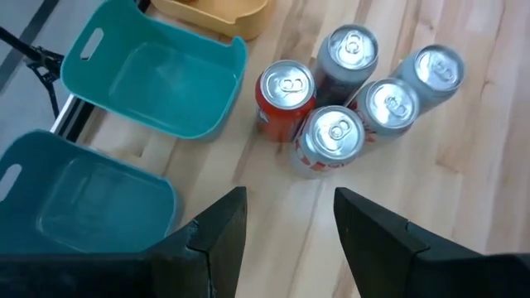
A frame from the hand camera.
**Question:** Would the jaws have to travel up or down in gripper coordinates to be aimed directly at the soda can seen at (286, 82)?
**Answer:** It's up in the gripper's frame.

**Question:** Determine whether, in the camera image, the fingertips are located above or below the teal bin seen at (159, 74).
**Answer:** The fingertips appear below the teal bin seen at (159, 74) in the camera image.

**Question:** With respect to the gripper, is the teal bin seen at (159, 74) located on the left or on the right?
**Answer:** The teal bin seen at (159, 74)? left.

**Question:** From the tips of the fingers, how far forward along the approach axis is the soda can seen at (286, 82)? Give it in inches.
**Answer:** Roughly 7.2 in.

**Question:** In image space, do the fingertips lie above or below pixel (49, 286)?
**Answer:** The fingertips appear above pixel (49, 286) in the camera image.

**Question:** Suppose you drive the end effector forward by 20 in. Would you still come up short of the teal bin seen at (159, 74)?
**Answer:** nope

